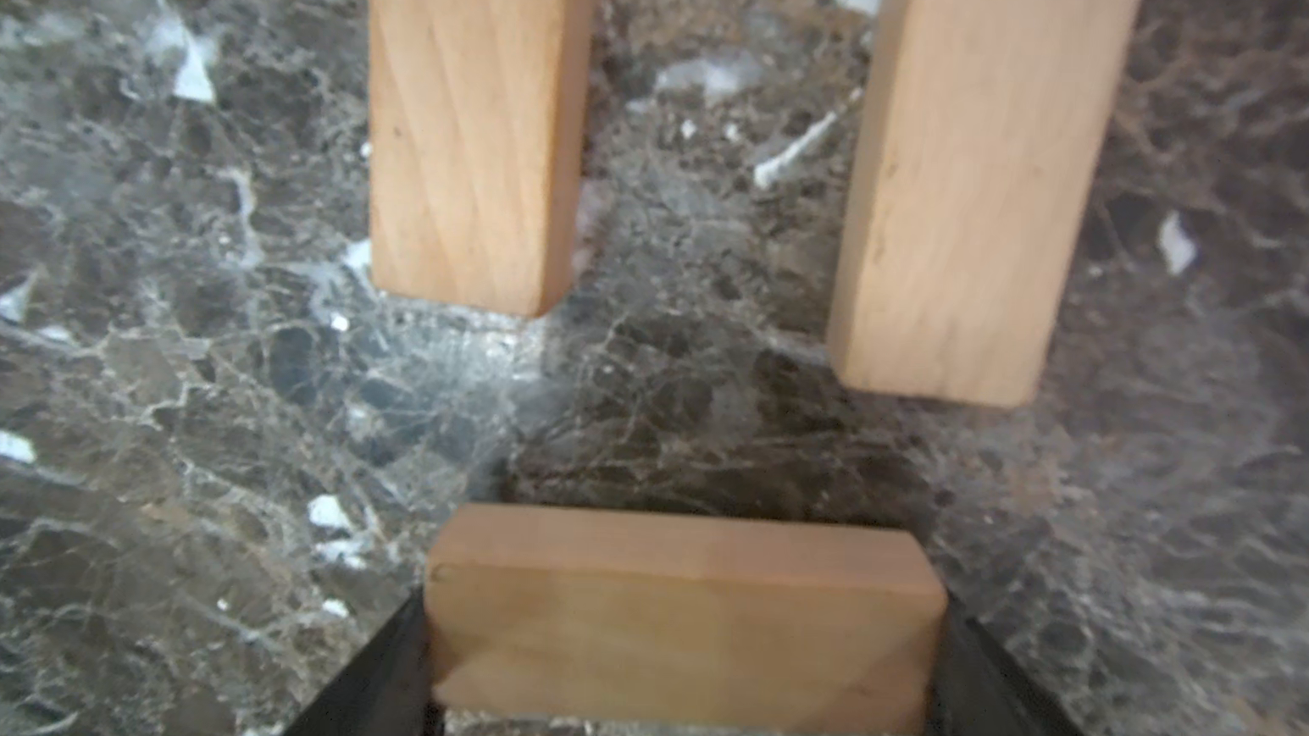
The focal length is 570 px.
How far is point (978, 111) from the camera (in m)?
0.065
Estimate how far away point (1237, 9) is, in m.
0.072
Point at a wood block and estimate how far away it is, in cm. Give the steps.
Position in the image: (594, 615)
Opposite edges: (426, 605), (938, 634)
Apparent size = sqrt((938 - 426)**2 + (634 - 605)**2) = 513 px
Actual size ~ 7.4 cm
Depth = focal length * actual size / apparent size = 570 * 7.4 / 513 = 8.2 cm
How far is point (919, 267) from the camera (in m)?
0.070
